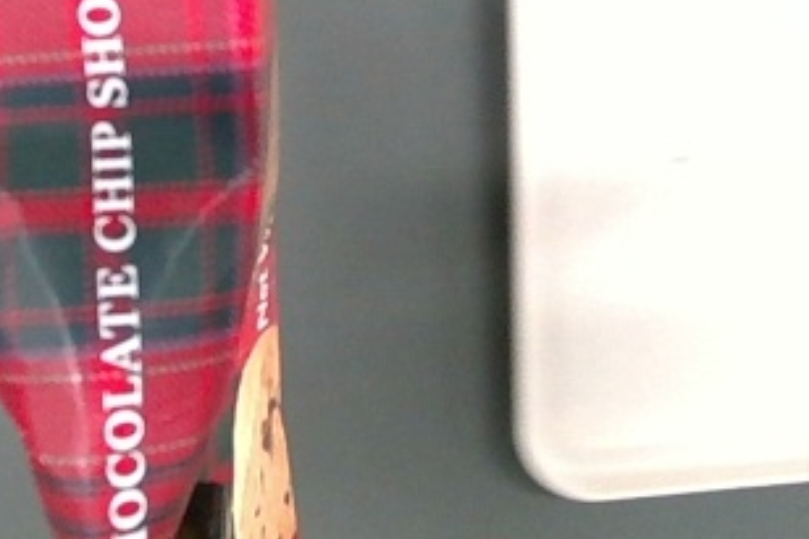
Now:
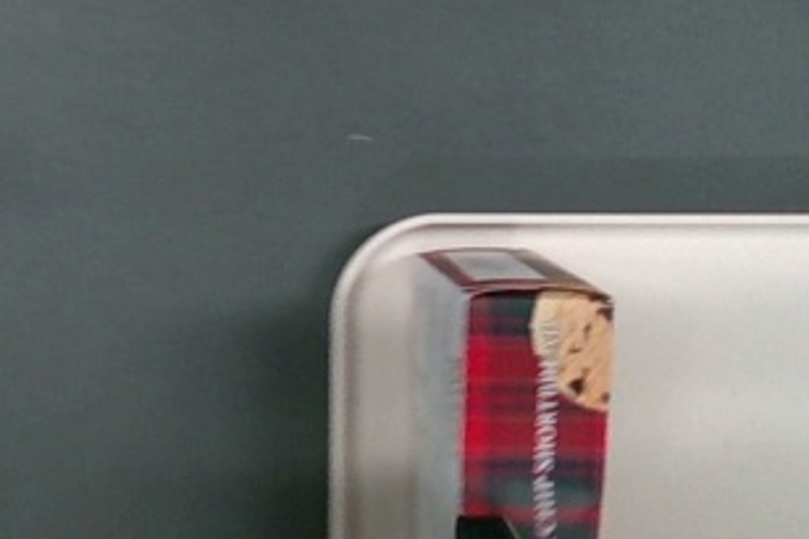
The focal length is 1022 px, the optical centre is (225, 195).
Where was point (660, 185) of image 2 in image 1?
out of view
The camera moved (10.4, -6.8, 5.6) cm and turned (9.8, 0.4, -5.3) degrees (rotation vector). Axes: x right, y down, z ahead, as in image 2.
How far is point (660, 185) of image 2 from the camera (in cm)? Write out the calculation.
Same point in image 1: out of view, so can't triangulate
Depth by eye ≈ 34.2 cm
